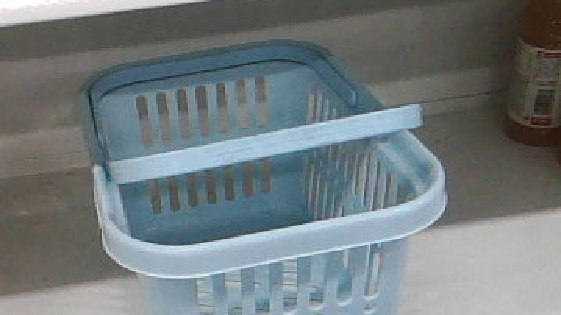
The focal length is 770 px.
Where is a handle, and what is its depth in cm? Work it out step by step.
Position in the image: (399, 119)
Endpoints: (109, 174), (421, 115)
Size in the image = √((421 - 109)² + (174 - 115)²) = 318 px
True size ≈ 17.0 cm
Depth = focal length · true size / size in the image = 770 · 17.0 / 318 = 41.2 cm
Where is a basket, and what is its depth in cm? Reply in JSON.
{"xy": [264, 194], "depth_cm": 67.8}
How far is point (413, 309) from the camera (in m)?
0.582
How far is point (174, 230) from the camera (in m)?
0.670
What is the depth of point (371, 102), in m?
0.521
